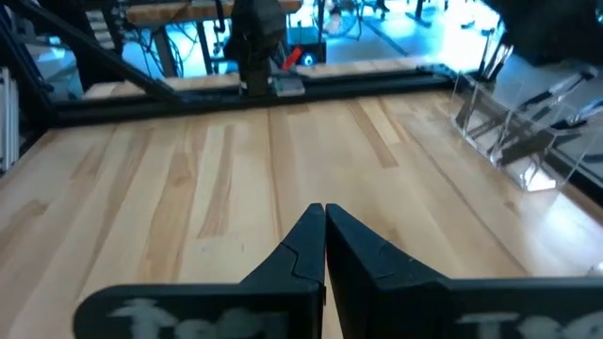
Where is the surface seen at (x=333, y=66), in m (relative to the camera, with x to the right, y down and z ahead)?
(0.072, -0.219, 0.667)

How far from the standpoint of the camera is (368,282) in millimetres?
62

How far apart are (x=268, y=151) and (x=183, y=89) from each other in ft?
0.792

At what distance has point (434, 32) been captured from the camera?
339.5 centimetres

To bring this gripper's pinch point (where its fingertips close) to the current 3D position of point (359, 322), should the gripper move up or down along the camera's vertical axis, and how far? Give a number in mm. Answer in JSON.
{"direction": "down", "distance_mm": 17}

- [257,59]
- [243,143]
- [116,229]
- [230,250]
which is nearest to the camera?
[230,250]

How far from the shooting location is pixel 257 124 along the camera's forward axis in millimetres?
502

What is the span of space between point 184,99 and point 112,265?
31.4 cm

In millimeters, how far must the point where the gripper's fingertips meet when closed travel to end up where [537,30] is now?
250

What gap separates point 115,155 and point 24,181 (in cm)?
11.2

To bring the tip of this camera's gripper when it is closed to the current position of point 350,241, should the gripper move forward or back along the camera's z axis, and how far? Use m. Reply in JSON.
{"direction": "back", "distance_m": 0.033}

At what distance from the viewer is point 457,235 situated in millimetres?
310

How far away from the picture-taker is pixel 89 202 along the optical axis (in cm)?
37.0

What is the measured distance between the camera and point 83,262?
0.992 ft

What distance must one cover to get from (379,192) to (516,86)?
9.61 inches

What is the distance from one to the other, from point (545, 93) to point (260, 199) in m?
0.372

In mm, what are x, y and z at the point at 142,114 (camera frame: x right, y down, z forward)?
(-272, -91, 527)

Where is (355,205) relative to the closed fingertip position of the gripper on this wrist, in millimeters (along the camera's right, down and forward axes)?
(53, 25, 240)

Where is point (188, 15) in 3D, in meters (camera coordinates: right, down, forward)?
(-0.493, -0.673, 1.354)

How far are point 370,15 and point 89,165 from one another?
3.961 meters

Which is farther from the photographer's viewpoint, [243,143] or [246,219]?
[243,143]

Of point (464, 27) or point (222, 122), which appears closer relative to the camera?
point (222, 122)

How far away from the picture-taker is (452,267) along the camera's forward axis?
28.1 cm

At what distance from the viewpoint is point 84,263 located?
0.988 feet

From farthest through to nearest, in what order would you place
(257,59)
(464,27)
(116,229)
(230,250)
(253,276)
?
(464,27)
(257,59)
(116,229)
(230,250)
(253,276)

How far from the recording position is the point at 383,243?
75 millimetres

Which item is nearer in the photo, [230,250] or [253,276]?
[253,276]
